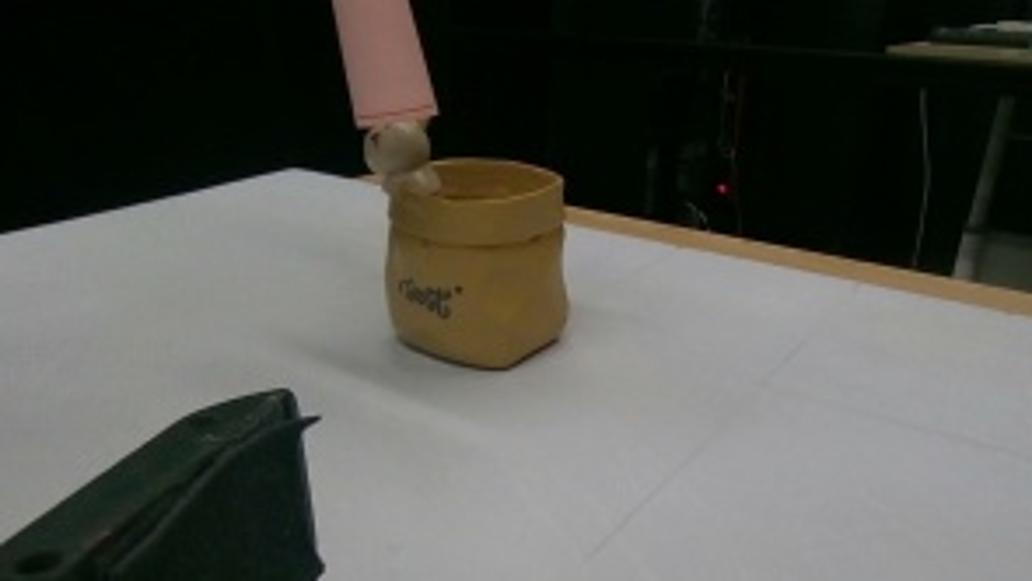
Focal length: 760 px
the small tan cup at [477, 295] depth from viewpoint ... 32.0cm.
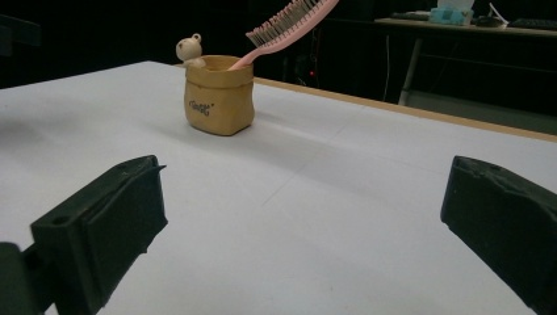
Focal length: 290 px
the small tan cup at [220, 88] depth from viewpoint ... 30.4cm.
